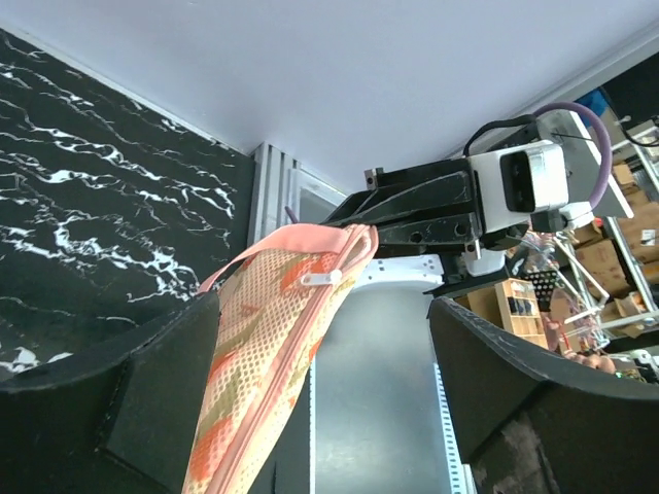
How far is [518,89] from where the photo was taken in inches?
26.81

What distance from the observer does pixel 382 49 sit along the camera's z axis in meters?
0.611

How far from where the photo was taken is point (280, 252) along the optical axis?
0.875 ft

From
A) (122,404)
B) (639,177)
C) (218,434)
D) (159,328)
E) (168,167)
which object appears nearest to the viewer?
(122,404)

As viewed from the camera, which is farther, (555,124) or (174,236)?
(174,236)

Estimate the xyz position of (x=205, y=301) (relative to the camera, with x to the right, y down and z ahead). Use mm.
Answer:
(-41, 17, 132)

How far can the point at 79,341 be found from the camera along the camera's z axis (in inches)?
16.85

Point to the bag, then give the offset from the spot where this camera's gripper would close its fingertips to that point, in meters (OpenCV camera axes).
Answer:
(263, 361), offset (-0.035, 0.040, 0.067)

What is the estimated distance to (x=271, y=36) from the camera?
589 millimetres

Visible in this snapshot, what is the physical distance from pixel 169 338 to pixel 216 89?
2.129ft

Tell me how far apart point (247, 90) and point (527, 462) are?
0.690 meters

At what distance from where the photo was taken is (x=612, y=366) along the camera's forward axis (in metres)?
0.954

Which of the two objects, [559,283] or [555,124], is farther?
[559,283]

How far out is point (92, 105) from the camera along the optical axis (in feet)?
1.796

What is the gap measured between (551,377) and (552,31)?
0.689m

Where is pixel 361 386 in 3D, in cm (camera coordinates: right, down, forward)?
(5.3, 23.3, 68.7)

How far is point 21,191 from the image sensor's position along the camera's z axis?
44.5 cm

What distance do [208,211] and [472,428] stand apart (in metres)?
0.567
